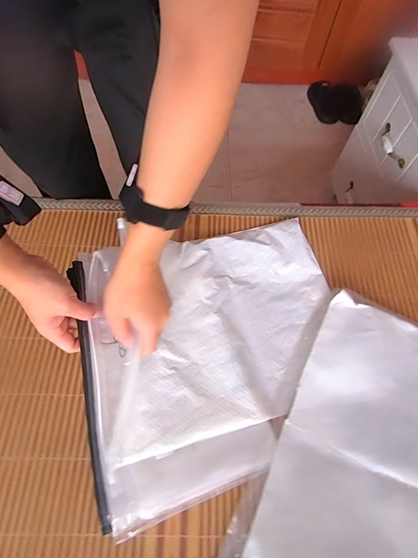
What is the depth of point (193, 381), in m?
0.351
